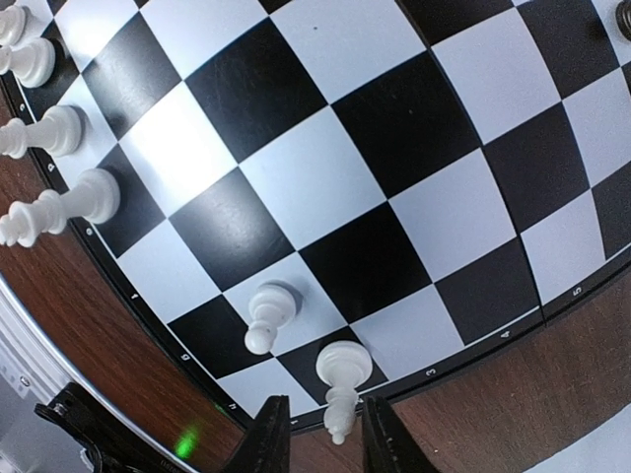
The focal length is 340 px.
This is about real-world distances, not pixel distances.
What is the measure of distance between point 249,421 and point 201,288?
71 millimetres

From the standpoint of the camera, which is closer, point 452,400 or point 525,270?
point 525,270

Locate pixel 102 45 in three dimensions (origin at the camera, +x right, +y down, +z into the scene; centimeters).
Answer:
(-7.4, -6.3, 8.4)

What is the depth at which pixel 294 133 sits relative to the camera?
0.090 metres

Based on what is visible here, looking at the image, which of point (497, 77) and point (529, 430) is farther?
point (529, 430)

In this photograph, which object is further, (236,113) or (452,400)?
(452,400)

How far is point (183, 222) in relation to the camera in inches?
4.04

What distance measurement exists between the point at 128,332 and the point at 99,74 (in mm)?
121

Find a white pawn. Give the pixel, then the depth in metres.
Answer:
(266, 313), 0.100 metres

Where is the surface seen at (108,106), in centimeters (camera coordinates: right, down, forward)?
(-7.1, -4.2, 9.1)

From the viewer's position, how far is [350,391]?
3.95 inches

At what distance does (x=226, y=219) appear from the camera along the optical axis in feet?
0.331

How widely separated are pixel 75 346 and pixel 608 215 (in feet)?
0.886

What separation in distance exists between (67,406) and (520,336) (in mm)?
292

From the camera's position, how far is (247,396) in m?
0.128

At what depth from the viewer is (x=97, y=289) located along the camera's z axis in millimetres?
138

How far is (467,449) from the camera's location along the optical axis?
0.510 feet

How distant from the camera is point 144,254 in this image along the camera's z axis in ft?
0.355
